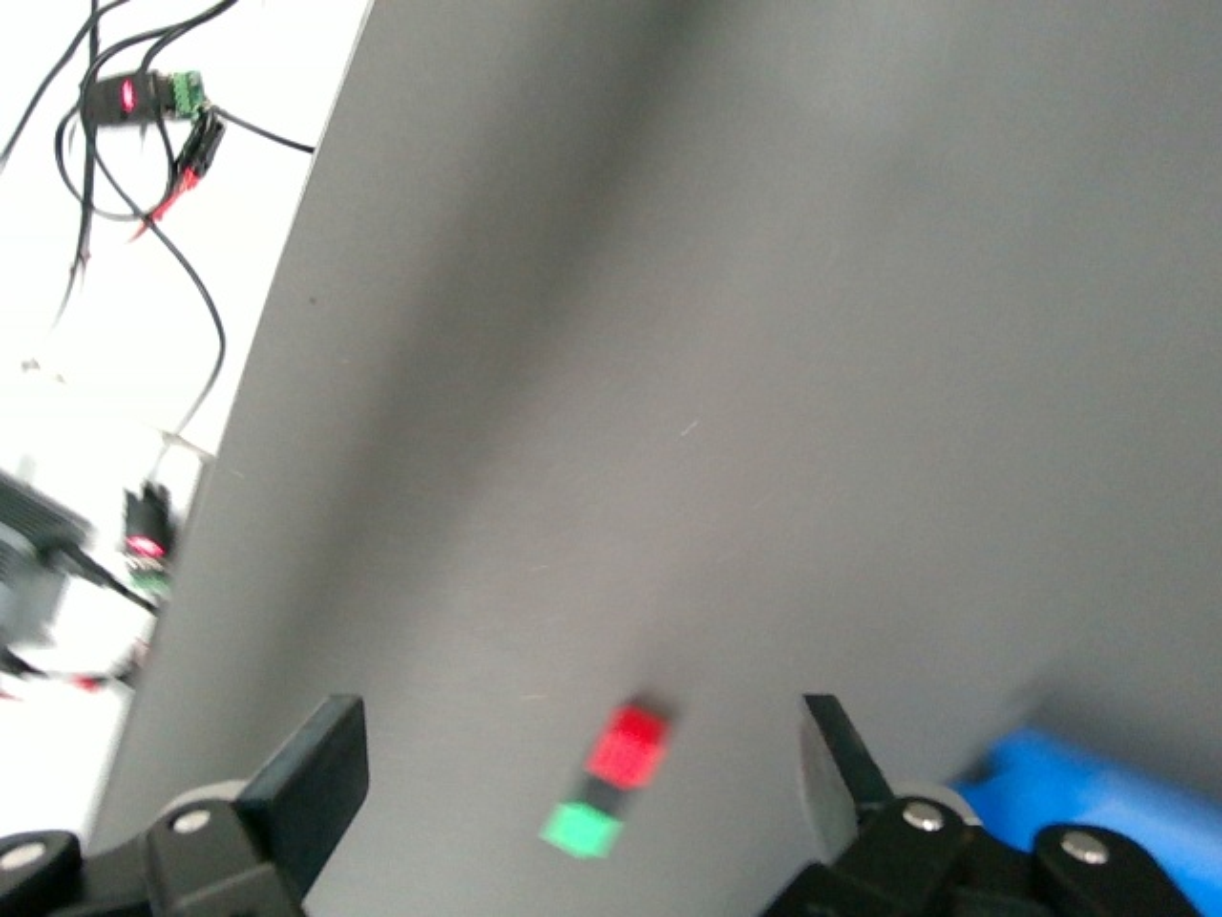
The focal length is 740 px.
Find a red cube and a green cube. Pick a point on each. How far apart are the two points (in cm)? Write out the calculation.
Red cube: at (631, 749), depth: about 55.1 cm
Green cube: at (579, 830), depth: about 57.8 cm
Difference in the image plane: about 8.4 cm
Depth difference = 57.8 - 55.1 = 2.7 cm
Total distance = sqrt(difference in the image plane^2 + depth difference^2) = sqrt(8.4^2 + 2.7^2) = 8.8 cm
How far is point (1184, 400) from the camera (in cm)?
45.7
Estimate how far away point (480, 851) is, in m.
0.594
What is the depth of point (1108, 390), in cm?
46.1
